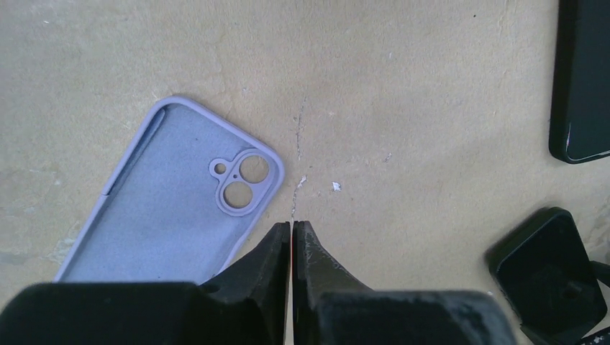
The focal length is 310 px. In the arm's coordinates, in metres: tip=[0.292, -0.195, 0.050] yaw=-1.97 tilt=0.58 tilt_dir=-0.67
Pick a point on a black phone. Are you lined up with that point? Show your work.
Black phone: at (579, 136)
Where the gripper would land: (284, 199)
Offset right in the image ~ 0.193 m
Offset up in the image ~ 0.036 m
Image right, in the arm's axes = (cos(yaw), sin(yaw)) = (cos(-1.97), sin(-1.97)) = (-0.389, -0.921)
Image up, in the arm's axes = (-sin(yaw), cos(yaw)) = (0.921, -0.389)
Move = offset right * image right + offset up * image up = 0.193 * (-0.389, -0.921) + 0.036 * (0.921, -0.389) = (-0.042, -0.192) m
Goal = tip + move = (0.292, -0.195) + (-0.042, -0.192) = (0.250, -0.387) m
Distance to move = sqrt((-0.042)**2 + (-0.192)**2) = 0.197 m
Lined up (within 0.02 m)? 0.197 >= 0.02, so no
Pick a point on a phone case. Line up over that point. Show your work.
Phone case: at (164, 233)
Where the gripper would land: (284, 199)
Offset right in the image ~ -0.069 m
Offset up in the image ~ -0.014 m
Image right, in the arm's axes = (cos(yaw), sin(yaw)) = (cos(-1.97), sin(-1.97)) = (-0.389, -0.921)
Image up, in the arm's axes = (-sin(yaw), cos(yaw)) = (0.921, -0.389)
Move = offset right * image right + offset up * image up = -0.069 * (-0.389, -0.921) + (-0.014) * (0.921, -0.389) = (0.014, 0.069) m
Goal = tip + move = (0.292, -0.195) + (0.014, 0.069) = (0.306, -0.126) m
Distance to move = sqrt(0.014**2 + 0.069**2) = 0.070 m
Already lined up (within 0.02 m)? 0.070 >= 0.02, so no
